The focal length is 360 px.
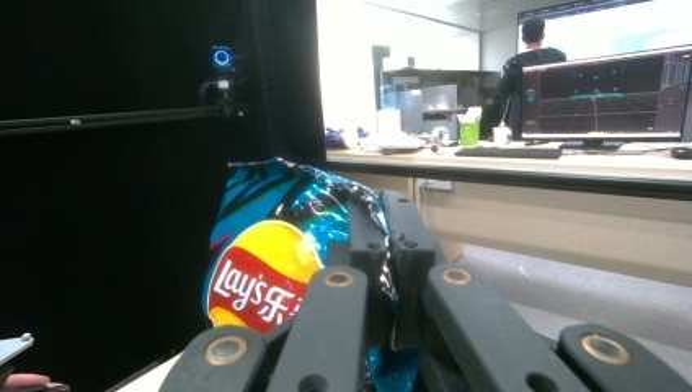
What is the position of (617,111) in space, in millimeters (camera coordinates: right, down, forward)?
(1156, -362, 1498)

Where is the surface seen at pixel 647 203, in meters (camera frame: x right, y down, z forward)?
(1.053, 0.023, 1.232)

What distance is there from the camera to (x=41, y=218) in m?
1.045

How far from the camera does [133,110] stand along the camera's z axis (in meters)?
1.194

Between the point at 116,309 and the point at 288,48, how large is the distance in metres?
1.166

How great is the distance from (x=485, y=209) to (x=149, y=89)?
4.695 feet

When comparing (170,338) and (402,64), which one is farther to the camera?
(402,64)

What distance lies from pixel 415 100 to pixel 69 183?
12.171 ft

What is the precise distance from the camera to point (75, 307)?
3.705 ft

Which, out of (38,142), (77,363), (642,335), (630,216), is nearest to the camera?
(38,142)

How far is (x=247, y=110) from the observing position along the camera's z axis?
146.7 cm

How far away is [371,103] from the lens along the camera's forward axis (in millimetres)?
4127

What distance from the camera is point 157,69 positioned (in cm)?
123.6

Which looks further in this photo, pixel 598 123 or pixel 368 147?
pixel 368 147

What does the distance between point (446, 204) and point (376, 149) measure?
0.473 metres

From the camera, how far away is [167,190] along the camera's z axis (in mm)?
1305

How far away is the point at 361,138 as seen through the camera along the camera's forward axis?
87.71 inches
